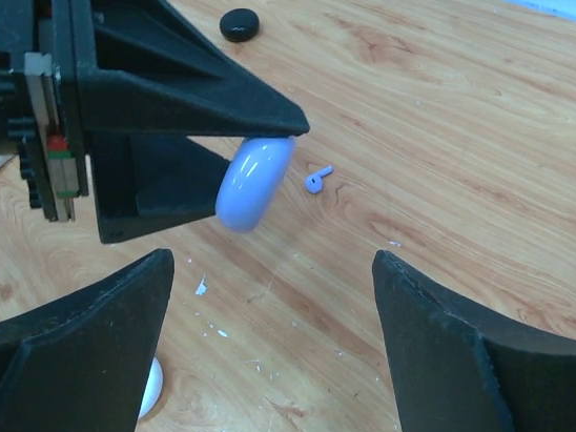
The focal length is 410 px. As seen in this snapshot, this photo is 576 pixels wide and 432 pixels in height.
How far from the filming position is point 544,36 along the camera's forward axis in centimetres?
43.9

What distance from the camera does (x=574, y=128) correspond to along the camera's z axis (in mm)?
370

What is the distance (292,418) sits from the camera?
0.273 metres

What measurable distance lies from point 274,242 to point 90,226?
0.174m

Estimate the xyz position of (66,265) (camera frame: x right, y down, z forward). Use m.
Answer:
(-0.193, 0.043, 0.356)

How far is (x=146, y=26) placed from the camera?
5.77 inches

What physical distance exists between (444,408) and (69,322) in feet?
0.258

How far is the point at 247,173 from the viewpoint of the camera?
15.0 centimetres

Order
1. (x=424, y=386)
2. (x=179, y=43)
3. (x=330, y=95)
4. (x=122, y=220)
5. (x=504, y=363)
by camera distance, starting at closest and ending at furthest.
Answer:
(x=504, y=363) → (x=424, y=386) → (x=179, y=43) → (x=122, y=220) → (x=330, y=95)

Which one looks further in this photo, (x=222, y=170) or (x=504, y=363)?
(x=222, y=170)

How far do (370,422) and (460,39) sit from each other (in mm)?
406

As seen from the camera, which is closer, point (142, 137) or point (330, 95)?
point (142, 137)

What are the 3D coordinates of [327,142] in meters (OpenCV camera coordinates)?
(0.038, -0.071, 0.395)

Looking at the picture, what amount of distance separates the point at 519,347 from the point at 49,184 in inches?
5.74

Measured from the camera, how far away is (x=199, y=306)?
322 mm

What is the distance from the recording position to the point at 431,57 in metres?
0.442

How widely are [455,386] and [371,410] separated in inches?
8.49

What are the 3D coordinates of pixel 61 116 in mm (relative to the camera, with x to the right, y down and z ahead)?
(-68, -30, 122)

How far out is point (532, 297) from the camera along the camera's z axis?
295mm

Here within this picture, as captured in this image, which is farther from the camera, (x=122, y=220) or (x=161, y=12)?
(x=122, y=220)

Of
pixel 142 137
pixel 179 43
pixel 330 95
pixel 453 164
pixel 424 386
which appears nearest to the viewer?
pixel 424 386

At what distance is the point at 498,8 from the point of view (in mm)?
472
